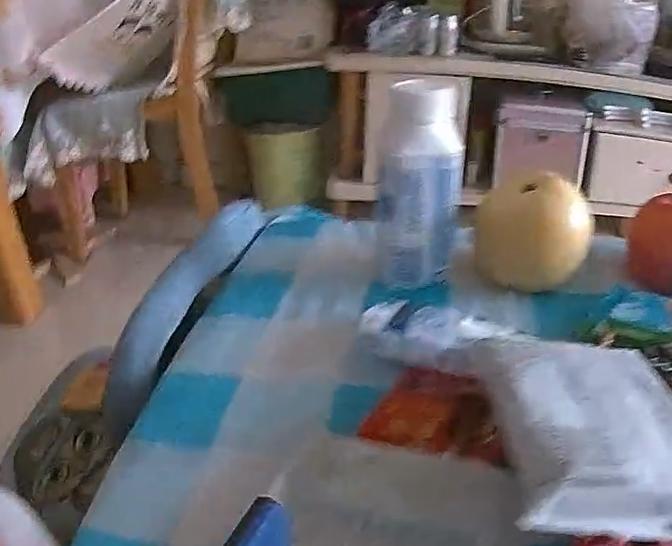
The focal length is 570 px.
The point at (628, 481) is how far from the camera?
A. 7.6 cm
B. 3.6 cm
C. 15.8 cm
C.
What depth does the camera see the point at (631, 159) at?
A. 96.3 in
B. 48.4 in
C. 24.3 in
B.
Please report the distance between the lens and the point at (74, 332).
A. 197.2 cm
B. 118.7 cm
B.
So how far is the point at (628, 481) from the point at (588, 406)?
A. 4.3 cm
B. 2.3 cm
A.
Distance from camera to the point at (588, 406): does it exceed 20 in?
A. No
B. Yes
A.
